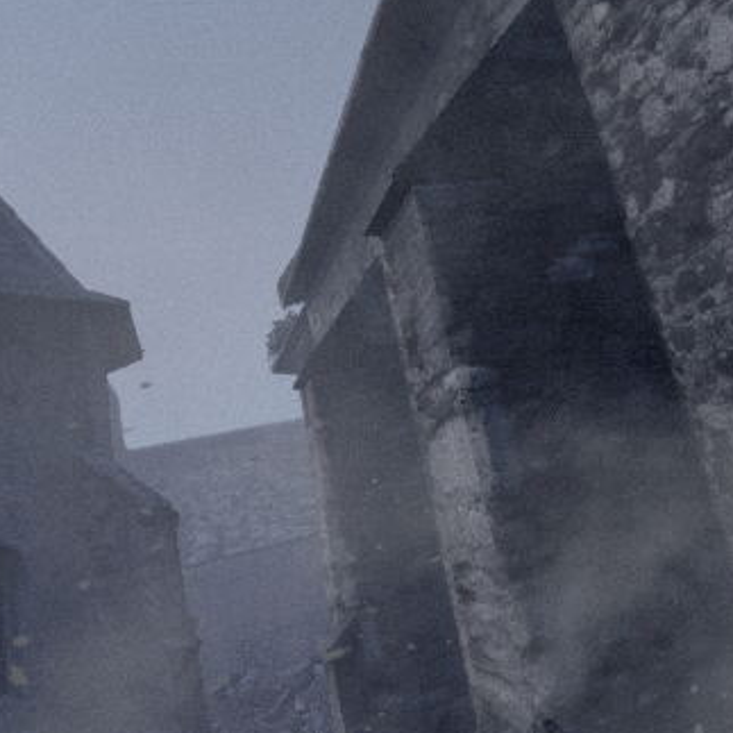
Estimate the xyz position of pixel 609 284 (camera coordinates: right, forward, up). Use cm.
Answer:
(120, 345, 41)

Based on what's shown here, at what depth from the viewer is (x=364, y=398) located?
7.54m

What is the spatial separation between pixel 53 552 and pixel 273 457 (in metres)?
30.4

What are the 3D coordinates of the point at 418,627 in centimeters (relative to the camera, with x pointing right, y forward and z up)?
(54, 724, -234)

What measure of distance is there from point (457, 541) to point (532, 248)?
141 centimetres

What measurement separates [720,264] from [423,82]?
3.62 meters

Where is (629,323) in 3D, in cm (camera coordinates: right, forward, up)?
(129, 343, 22)

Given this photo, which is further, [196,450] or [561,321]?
[196,450]

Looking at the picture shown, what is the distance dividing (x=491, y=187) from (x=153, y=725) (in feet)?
31.6

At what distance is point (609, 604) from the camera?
314 cm

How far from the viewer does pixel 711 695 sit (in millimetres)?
3154

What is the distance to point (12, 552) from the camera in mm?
10595

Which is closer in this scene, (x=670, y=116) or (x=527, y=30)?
(x=670, y=116)

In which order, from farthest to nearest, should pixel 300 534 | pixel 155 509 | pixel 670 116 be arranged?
pixel 300 534 > pixel 155 509 > pixel 670 116

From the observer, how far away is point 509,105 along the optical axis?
3510 mm

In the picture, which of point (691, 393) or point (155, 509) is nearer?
point (691, 393)

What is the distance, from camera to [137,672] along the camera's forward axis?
35.5 feet

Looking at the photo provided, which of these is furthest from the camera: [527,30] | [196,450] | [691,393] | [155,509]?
[196,450]

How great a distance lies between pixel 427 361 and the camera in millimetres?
3511

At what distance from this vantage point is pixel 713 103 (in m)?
2.77

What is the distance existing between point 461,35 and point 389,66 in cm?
111

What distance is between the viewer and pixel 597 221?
351cm

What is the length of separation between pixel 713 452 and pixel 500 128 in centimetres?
183
